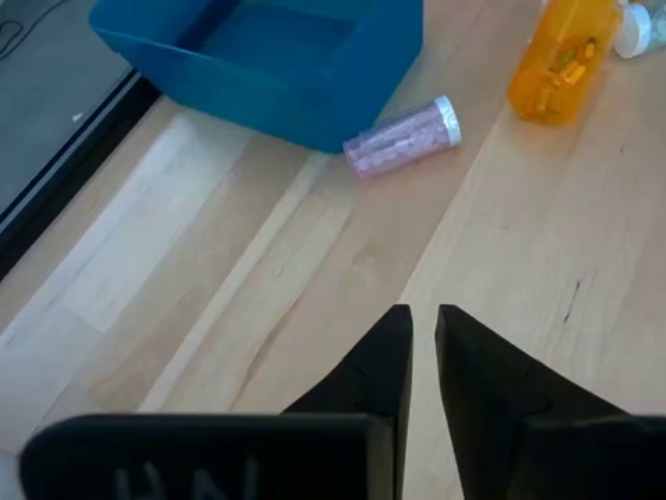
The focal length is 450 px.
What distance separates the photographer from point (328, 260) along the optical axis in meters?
0.242

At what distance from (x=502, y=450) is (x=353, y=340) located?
154 millimetres

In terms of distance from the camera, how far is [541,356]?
187mm

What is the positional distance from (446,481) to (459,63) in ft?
0.791

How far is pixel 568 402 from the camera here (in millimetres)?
60

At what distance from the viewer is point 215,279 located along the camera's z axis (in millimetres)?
257

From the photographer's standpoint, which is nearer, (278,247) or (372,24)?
(372,24)

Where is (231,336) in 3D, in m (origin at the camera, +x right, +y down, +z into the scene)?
(-0.052, 0.045, 0.237)

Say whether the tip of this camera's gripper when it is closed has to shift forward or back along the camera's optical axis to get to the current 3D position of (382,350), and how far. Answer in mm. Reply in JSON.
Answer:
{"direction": "back", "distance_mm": 28}

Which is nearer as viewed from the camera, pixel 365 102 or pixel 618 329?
pixel 618 329

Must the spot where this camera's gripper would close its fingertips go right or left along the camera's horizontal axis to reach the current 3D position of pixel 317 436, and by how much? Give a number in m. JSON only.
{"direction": "left", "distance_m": 0.023}

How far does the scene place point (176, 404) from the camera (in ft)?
0.745

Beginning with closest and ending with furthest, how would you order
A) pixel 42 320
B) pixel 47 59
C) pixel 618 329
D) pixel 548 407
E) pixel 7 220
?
1. pixel 548 407
2. pixel 618 329
3. pixel 42 320
4. pixel 7 220
5. pixel 47 59

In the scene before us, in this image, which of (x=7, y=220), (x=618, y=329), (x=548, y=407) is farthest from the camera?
(x=7, y=220)

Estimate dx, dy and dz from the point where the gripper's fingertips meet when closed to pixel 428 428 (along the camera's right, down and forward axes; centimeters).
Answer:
(1.9, 5.6, 8.0)

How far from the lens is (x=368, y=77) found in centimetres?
24.5

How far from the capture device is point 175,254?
274 millimetres

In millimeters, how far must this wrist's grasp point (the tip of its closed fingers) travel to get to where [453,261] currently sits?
120

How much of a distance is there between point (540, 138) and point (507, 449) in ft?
0.716

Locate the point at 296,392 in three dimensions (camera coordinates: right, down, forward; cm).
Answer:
(-1.7, 6.7, 21.3)

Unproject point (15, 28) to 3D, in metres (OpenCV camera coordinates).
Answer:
(-1.570, -1.105, 2.416)

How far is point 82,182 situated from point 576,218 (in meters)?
0.314

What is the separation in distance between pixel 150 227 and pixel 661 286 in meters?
0.281

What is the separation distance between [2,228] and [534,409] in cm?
33.9

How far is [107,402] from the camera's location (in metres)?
0.239

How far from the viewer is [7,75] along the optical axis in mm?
2198
